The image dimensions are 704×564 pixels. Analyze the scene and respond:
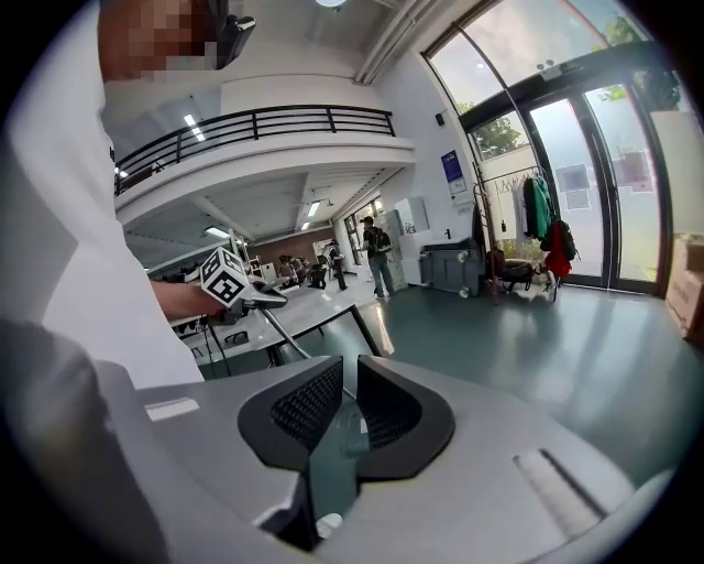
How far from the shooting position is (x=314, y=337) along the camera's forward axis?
80.62 inches

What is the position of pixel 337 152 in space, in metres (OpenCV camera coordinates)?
(-0.231, -1.801, 2.069)

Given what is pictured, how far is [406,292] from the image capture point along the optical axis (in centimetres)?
285.6

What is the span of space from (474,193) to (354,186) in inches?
111.68

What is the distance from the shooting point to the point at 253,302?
0.320 meters

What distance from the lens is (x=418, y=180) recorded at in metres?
2.676

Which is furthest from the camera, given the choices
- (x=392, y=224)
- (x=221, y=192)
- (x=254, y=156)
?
(x=392, y=224)

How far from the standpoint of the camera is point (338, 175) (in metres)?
3.062

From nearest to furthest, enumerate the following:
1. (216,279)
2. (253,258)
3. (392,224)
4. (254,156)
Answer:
(216,279) < (254,156) < (392,224) < (253,258)

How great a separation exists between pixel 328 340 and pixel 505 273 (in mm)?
2410

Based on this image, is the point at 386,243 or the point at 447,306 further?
the point at 386,243

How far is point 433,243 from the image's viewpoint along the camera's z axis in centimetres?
245.5

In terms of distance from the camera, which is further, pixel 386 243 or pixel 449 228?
pixel 386 243

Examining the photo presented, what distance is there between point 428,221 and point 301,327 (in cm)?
291.6

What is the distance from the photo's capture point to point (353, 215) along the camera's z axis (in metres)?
4.493

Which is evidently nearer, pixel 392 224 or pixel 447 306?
pixel 447 306

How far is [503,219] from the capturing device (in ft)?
5.480

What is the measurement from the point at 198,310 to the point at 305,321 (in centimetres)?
59.9

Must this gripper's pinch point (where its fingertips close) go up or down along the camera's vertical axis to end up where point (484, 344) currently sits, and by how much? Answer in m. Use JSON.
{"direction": "down", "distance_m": 0.503}

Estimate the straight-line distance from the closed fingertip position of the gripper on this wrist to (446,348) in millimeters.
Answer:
1503

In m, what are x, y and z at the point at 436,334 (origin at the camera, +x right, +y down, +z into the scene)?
(0.814, 0.555, 1.494)

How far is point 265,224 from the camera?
167.42 inches

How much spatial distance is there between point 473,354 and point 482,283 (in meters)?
1.292

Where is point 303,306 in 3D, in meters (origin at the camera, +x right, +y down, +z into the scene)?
(-0.340, 0.197, 1.096)

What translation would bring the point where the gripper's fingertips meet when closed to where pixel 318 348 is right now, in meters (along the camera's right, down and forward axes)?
(-0.384, 0.745, 1.669)

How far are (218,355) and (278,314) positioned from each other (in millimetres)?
2129

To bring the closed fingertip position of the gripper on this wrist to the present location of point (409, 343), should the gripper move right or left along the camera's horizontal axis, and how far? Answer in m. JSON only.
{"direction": "right", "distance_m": 0.548}
